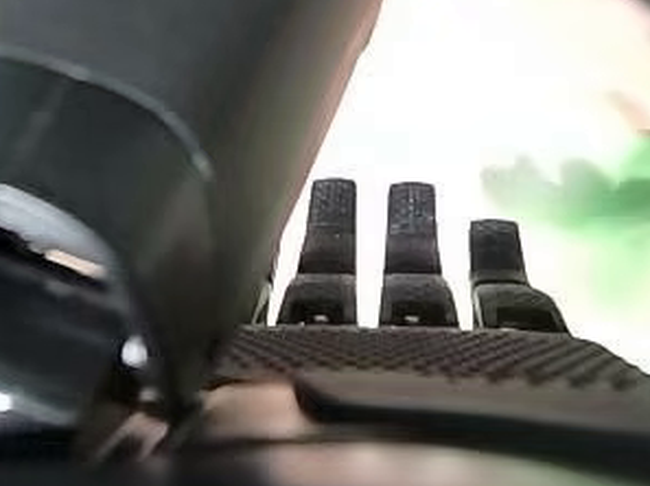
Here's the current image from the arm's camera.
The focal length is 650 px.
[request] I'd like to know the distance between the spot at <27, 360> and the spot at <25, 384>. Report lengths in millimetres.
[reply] 2 mm
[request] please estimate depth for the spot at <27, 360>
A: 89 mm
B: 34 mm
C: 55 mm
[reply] C: 55 mm
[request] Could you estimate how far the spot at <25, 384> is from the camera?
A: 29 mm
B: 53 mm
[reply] B: 53 mm
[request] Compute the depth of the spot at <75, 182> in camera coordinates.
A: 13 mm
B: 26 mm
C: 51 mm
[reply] C: 51 mm
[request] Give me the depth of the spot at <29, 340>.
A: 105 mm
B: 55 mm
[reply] B: 55 mm
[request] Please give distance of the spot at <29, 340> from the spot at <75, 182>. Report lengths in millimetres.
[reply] 13 mm
